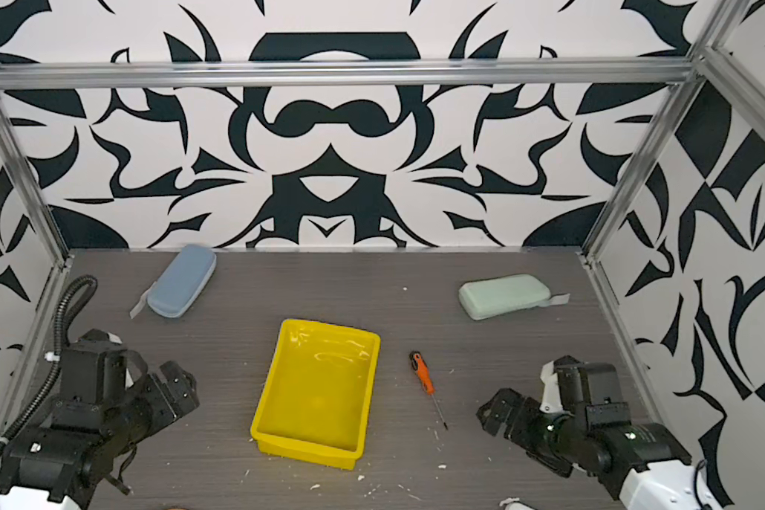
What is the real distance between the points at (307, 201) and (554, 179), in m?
0.507
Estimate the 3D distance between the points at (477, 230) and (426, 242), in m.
0.112
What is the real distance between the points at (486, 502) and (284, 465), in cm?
32.4
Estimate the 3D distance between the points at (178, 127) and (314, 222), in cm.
34.6
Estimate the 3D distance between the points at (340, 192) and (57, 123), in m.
0.560
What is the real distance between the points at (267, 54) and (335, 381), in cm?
57.9
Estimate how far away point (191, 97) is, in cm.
100.4
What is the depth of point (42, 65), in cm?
95.5
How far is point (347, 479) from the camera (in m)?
0.911
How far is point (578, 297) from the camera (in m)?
1.188
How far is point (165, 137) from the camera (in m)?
1.069
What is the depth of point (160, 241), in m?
1.273
